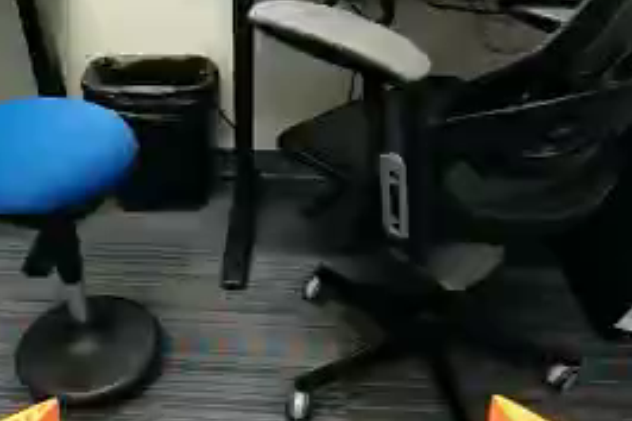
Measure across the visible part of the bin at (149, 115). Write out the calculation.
Actual size ~ 46.4 cm
Opposite edges: (149, 55), (149, 210)
Size in the image = 210 - 55 = 155 px
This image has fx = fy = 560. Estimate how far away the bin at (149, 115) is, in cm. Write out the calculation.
Distance = focal length * actual size / size in the image = 560 * 46.4 / 155 = 167.6 cm
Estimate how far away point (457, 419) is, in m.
1.154
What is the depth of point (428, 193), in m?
0.785
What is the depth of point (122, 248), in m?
1.676
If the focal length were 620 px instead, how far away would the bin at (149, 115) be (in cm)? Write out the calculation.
Distance = focal length * actual size / size in the image = 620 * 46.4 / 155 = 185.6 cm
